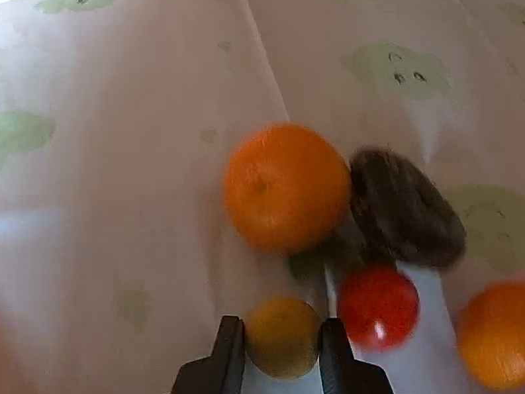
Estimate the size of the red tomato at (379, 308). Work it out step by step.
Physical size ~ 2.6 cm
Edges: (379, 266), (379, 349)
Apparent size = 349 - 266 = 83 px
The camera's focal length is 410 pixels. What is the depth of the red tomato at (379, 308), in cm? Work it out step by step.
Distance from the camera = focal length * physical size / apparent size = 410 * 2.6 / 83 = 12.8 cm
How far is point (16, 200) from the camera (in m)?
0.135
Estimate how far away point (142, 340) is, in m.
0.122
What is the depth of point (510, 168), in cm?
18.7
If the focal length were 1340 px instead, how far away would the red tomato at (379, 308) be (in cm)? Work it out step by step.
Distance from the camera = focal length * physical size / apparent size = 1340 * 2.6 / 83 = 42.0 cm
